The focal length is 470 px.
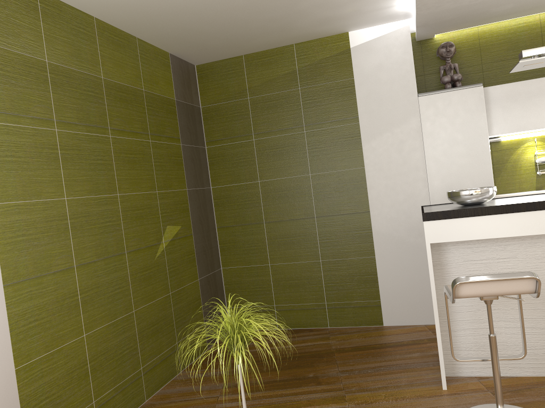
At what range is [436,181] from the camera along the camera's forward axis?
13.8ft

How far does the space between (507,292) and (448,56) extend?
2.74 m

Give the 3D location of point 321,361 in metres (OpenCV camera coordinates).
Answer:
(0.38, 1.25, 3.73)

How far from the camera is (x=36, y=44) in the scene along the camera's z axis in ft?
9.03

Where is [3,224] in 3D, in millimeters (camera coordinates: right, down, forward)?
(-1366, 107, 2401)

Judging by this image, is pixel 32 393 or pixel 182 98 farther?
pixel 182 98

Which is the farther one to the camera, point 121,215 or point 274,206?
point 274,206

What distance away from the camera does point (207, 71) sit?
188 inches

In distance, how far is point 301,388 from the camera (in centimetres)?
327

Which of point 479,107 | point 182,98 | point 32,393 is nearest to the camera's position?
point 32,393

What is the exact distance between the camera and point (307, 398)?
312cm

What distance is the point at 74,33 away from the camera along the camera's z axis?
308 centimetres

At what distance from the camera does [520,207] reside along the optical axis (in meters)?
2.79

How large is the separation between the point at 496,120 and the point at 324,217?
5.73ft

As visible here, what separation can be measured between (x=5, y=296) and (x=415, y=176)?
3.31 m

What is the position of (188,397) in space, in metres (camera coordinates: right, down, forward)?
(-0.60, 1.38, 3.36)

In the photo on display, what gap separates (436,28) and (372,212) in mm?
1765

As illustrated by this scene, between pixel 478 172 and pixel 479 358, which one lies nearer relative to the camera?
pixel 479 358

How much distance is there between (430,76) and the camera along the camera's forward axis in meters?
4.59

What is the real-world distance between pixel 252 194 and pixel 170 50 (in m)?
1.55

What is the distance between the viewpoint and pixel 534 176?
4.39 metres

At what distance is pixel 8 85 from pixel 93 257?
3.70ft

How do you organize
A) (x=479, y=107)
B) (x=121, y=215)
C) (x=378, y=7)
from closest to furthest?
(x=121, y=215)
(x=378, y=7)
(x=479, y=107)
